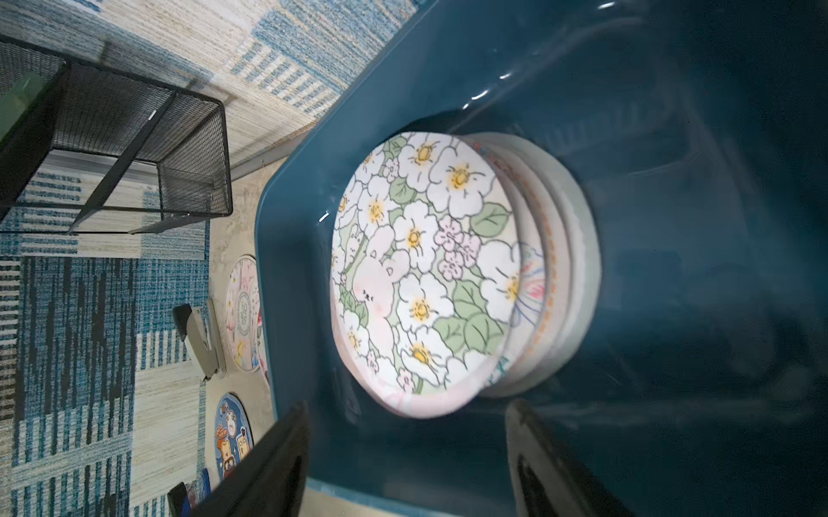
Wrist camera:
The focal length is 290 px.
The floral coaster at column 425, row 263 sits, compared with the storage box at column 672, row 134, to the left in the photo.
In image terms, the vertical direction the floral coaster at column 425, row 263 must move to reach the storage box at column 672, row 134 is up.
